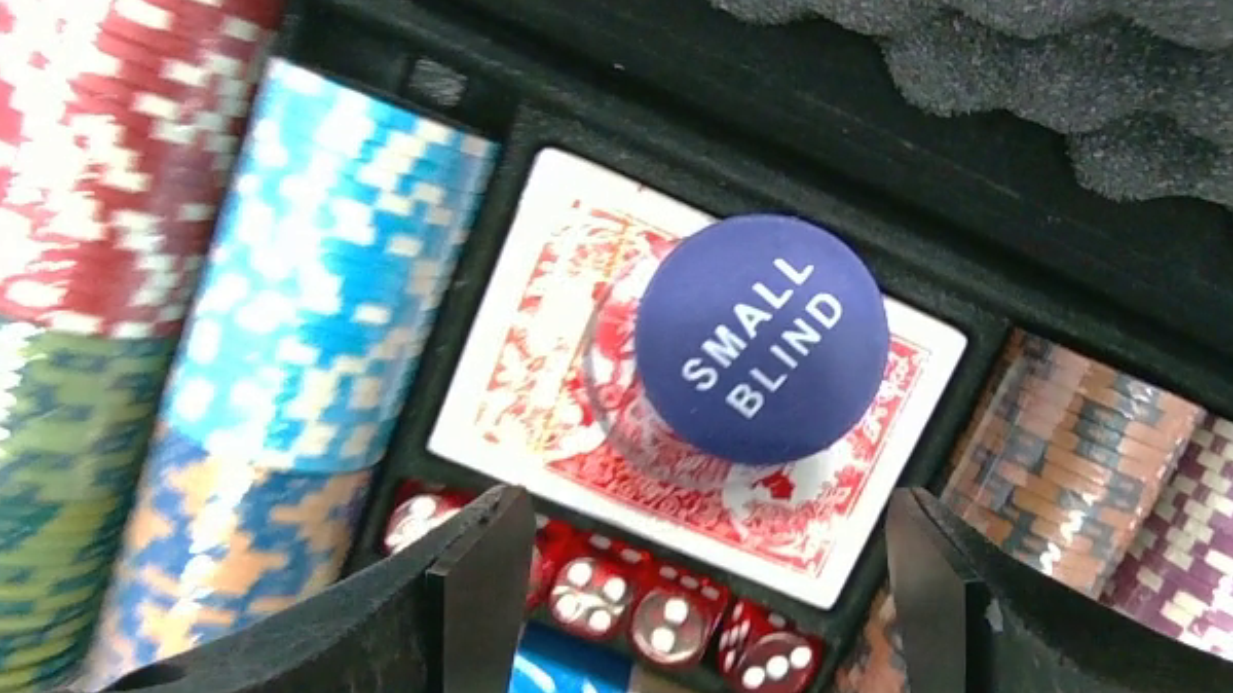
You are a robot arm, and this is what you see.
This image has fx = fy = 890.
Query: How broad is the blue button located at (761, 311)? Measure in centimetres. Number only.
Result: 4.7
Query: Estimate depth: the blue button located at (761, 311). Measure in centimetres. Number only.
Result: 16.5
